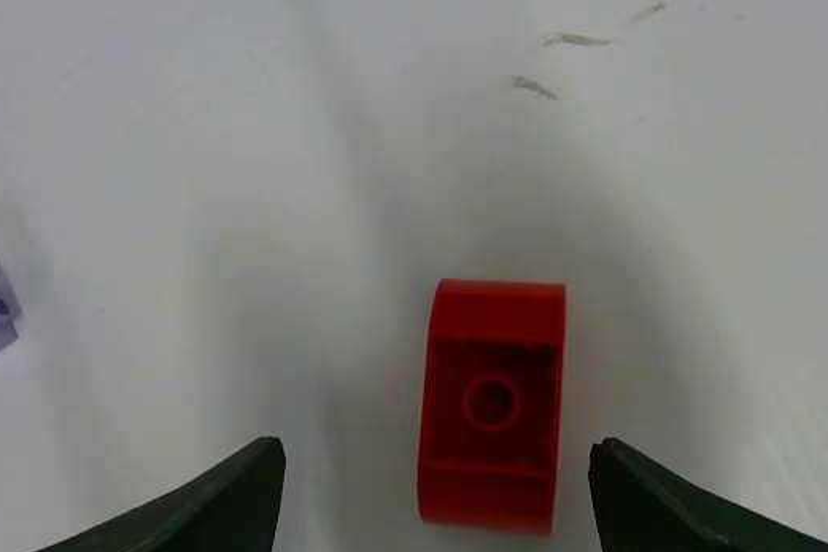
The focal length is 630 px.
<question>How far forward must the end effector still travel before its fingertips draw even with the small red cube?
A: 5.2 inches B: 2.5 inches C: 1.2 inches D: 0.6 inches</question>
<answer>D</answer>
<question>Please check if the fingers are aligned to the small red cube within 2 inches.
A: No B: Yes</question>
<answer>B</answer>
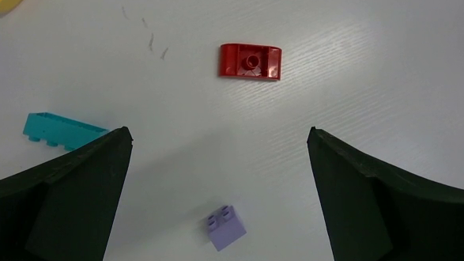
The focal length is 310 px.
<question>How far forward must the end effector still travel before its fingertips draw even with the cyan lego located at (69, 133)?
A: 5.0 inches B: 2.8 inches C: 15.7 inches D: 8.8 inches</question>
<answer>B</answer>
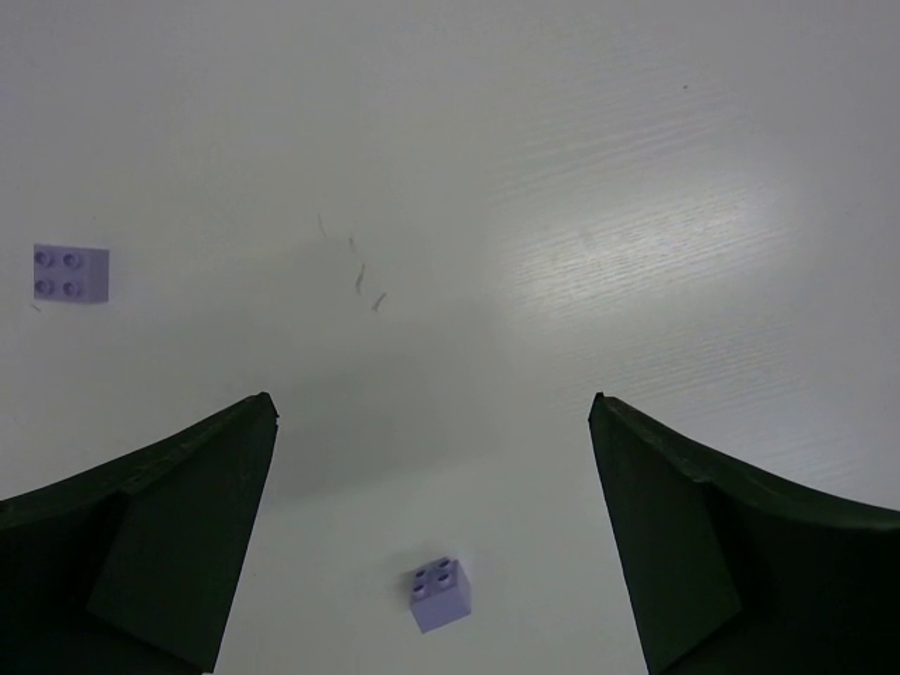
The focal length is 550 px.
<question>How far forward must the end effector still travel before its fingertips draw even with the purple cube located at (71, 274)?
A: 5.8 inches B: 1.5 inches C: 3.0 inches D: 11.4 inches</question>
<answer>A</answer>
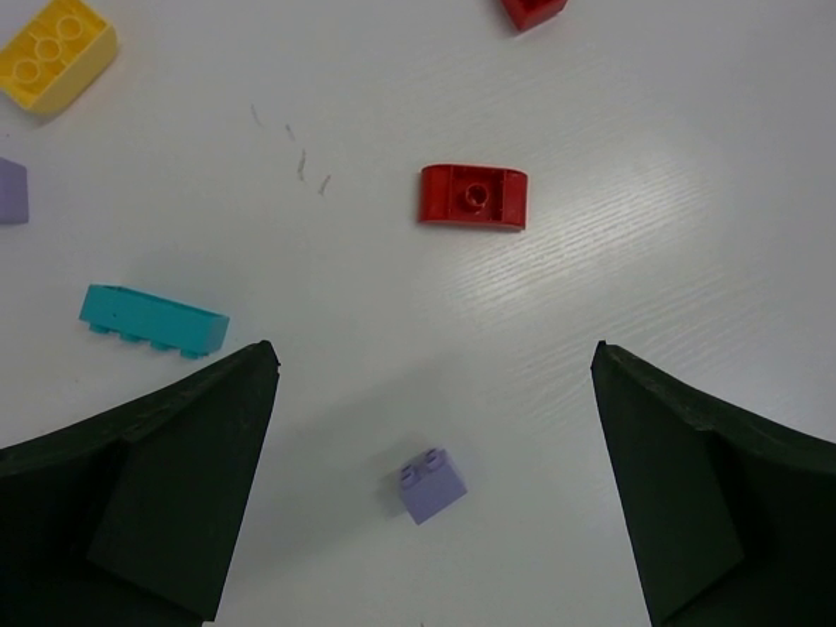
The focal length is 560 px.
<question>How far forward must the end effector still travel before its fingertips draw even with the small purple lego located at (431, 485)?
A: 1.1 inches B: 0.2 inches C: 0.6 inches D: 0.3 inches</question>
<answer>A</answer>
